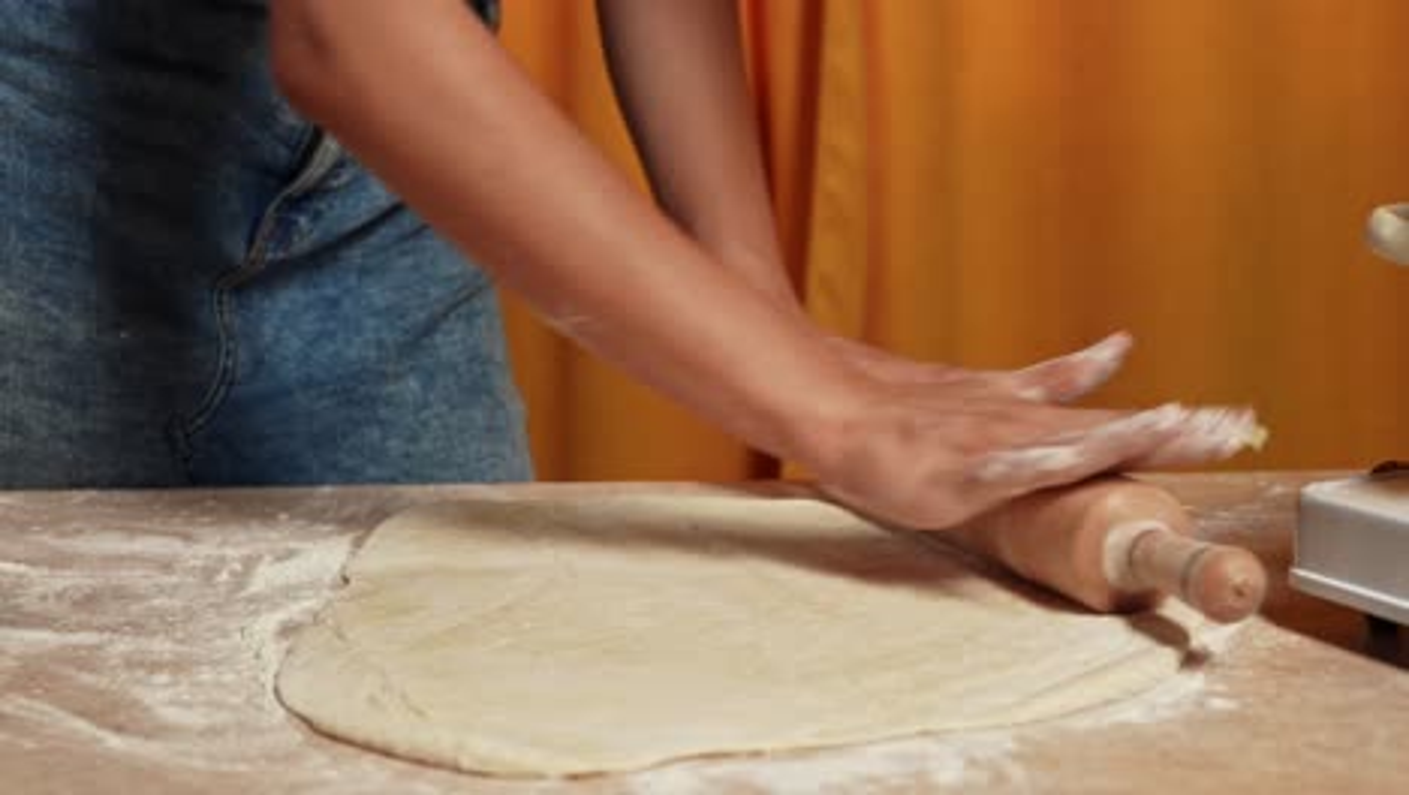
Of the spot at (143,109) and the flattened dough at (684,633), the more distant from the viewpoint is the spot at (143,109).
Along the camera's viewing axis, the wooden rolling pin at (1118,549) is 1.36 meters out.
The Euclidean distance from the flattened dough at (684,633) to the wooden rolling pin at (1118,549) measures 0.18 meters.
